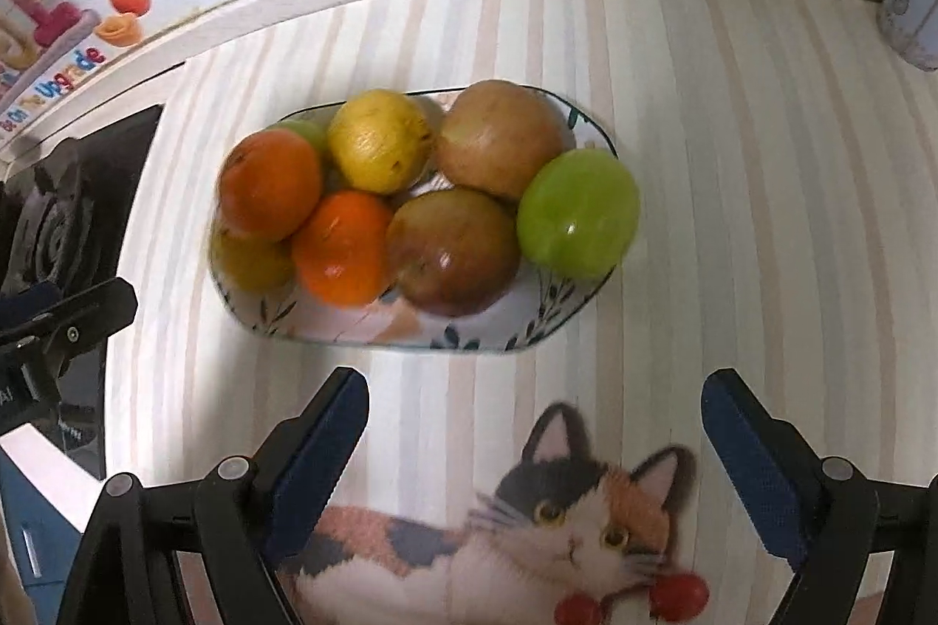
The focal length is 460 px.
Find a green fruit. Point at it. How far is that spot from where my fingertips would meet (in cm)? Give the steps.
Where the fingertips would meet: at (536, 374), depth: about 12.9 cm
Green fruit: at (579, 211), depth: about 19.4 cm
Ahead = object depth - fingertip depth = 19.4 - 12.9 = 6.5 cm
Right of the fingertips: about 1.9 cm
Down from the fingertips: about -5.2 cm
Total distance = sqrt(ahead^2 + right^2 + down^2) = sqrt(6.5^2 + 1.9^2 + (-5.2)^2) = 8.5 cm
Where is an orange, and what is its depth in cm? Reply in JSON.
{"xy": [337, 251], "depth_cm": 21.9}
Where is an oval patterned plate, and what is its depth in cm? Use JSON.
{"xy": [542, 301], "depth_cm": 24.1}
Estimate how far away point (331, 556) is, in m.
0.222
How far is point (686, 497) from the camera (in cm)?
21.4
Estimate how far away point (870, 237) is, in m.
0.241
